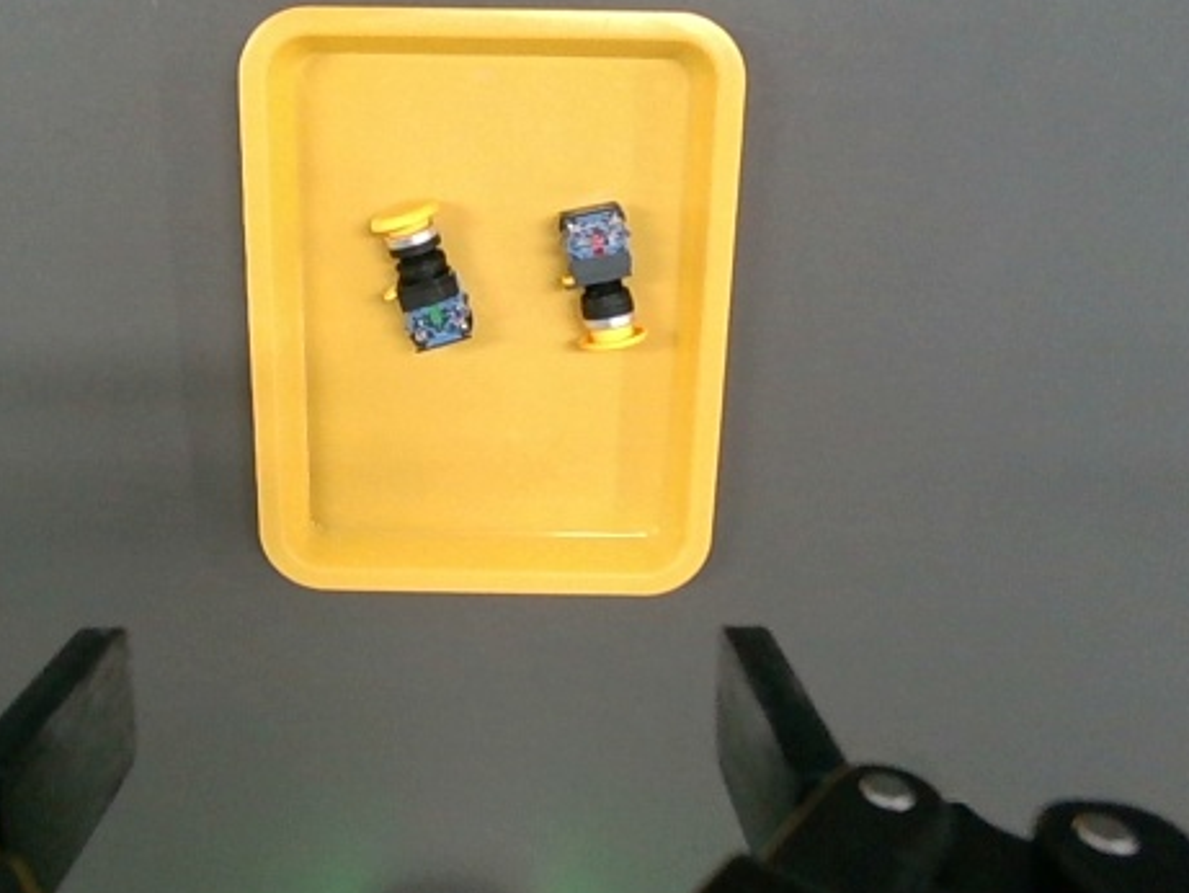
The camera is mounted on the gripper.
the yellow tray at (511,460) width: 26.4 centimetres
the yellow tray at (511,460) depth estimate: 60.0 centimetres
